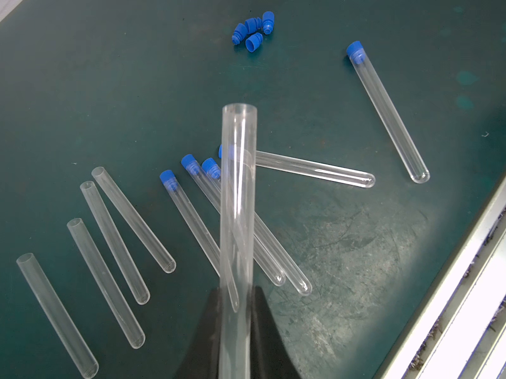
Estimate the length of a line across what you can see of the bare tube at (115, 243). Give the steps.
Physical size ~ 15.3 cm
Edge pixels: (84, 182), (146, 303)
Size in the image = sqrt((146 - 84)**2 + (303 - 182)**2) = 136 px
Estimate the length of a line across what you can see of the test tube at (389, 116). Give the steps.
Physical size ~ 15.9 cm
Edge pixels: (351, 44), (424, 182)
Size in the image = sqrt((424 - 351)**2 + (182 - 44)**2) = 156 px
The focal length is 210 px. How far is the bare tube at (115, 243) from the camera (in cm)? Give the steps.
Distance = focal length * physical size / size in the image = 210 * 15.3 / 136 = 23.6 cm
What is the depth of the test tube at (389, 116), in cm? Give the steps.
Distance = focal length * physical size / size in the image = 210 * 15.9 / 156 = 21.4 cm
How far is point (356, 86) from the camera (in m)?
0.235
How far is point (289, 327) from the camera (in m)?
0.189
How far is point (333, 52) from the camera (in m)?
0.250
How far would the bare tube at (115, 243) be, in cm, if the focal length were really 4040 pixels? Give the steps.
Distance = focal length * physical size / size in the image = 4040 * 15.3 / 136 = 454.5 cm
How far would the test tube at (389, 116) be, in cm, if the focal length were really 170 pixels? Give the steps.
Distance = focal length * physical size / size in the image = 170 * 15.9 / 156 = 17.3 cm
